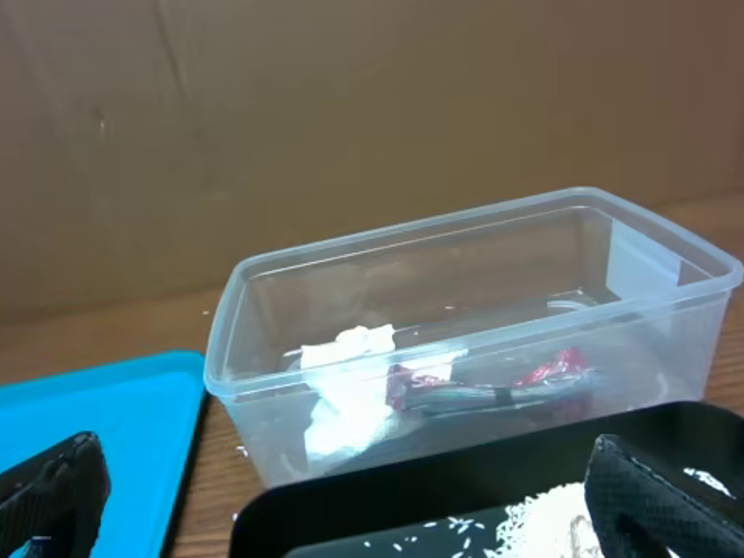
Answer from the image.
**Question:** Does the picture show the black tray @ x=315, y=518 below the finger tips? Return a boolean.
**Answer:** true

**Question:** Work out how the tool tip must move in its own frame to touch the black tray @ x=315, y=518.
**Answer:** 0.7 in to the left, 6.6 in down, 4.9 in forward

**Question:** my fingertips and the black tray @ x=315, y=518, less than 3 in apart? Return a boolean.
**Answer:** false

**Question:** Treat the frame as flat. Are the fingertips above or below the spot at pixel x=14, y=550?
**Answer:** above

